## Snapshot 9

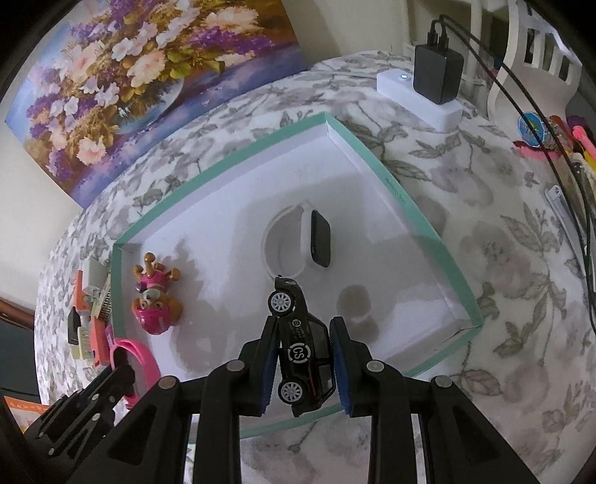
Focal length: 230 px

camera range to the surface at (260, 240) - 195 mm
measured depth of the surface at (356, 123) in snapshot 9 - 221 mm
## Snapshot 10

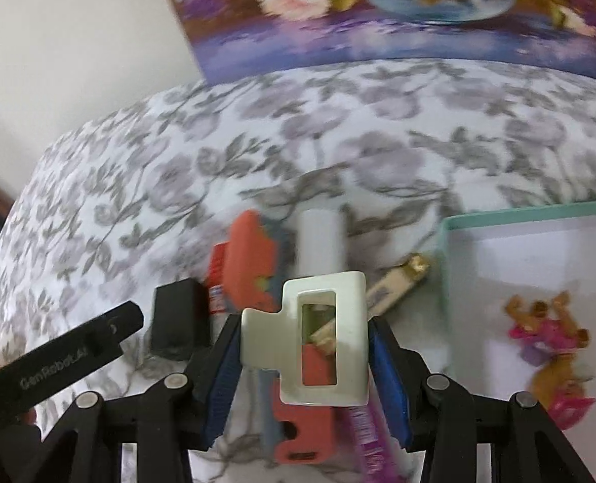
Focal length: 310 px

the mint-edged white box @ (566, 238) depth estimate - 161 mm
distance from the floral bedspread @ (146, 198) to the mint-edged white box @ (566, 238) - 385 mm
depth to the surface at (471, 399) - 63 mm
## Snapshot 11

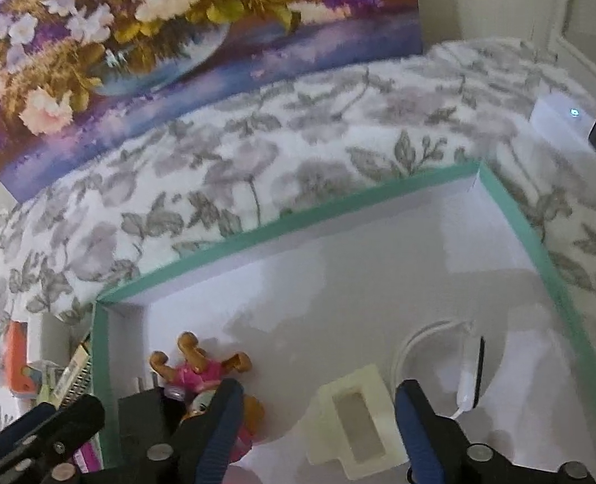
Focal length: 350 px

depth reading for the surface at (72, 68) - 297 mm
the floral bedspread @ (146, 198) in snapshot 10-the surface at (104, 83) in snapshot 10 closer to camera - The floral bedspread @ (146, 198) in snapshot 10
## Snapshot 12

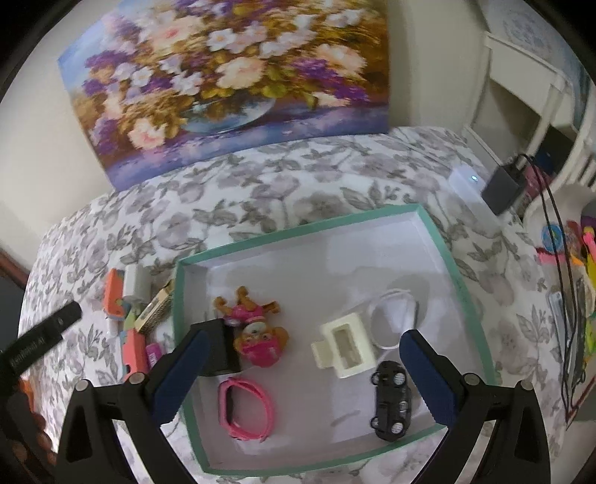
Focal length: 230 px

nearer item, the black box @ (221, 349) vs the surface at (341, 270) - The black box @ (221, 349)
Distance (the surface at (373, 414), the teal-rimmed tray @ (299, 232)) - 201 mm
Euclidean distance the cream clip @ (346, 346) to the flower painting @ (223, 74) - 408 mm
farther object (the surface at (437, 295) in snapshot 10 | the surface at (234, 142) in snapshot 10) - The surface at (234, 142) in snapshot 10
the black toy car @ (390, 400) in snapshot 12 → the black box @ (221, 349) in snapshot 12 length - 154 mm
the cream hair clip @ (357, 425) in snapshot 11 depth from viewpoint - 148 mm
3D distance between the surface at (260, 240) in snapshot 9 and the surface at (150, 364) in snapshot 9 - 138 mm
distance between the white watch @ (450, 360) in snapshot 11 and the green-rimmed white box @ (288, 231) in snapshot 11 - 129 mm
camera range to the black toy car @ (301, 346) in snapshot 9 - 102 mm
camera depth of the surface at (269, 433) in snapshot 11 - 176 mm
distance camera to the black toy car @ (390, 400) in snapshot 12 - 155 mm
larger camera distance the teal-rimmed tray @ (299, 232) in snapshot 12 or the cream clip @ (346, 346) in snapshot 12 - The teal-rimmed tray
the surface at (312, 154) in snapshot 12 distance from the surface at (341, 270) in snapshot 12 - 210 mm
